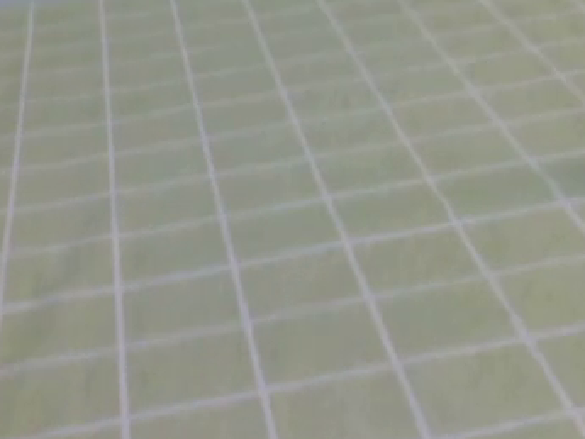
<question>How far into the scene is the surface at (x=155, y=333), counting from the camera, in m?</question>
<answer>0.402 m.</answer>
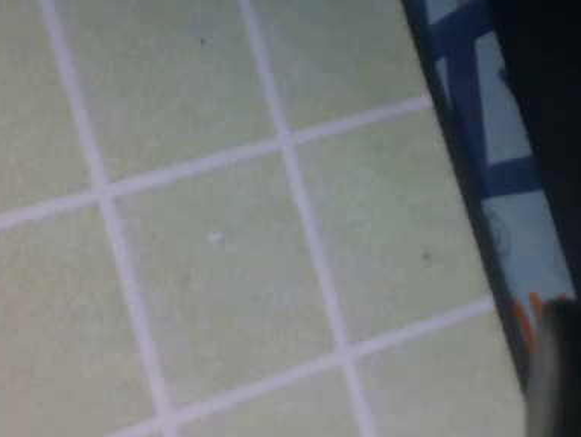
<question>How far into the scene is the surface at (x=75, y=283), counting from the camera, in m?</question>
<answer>0.185 m.</answer>
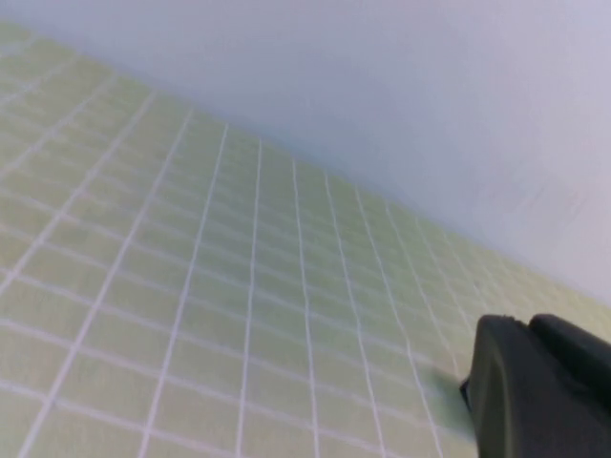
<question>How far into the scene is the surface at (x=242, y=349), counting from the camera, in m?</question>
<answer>0.380 m.</answer>
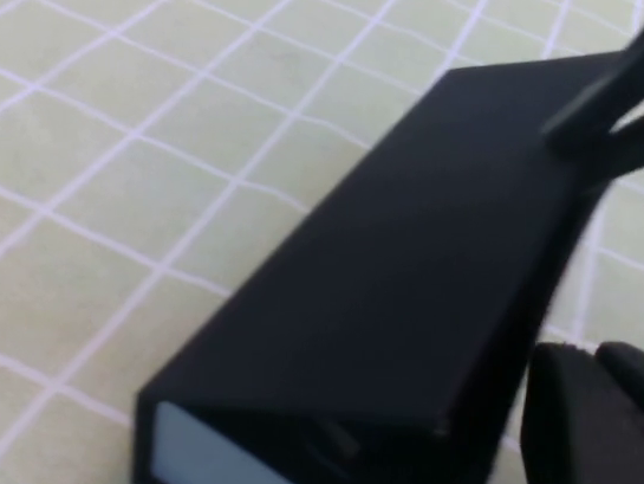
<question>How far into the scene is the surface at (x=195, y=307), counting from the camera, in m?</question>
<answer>0.198 m.</answer>
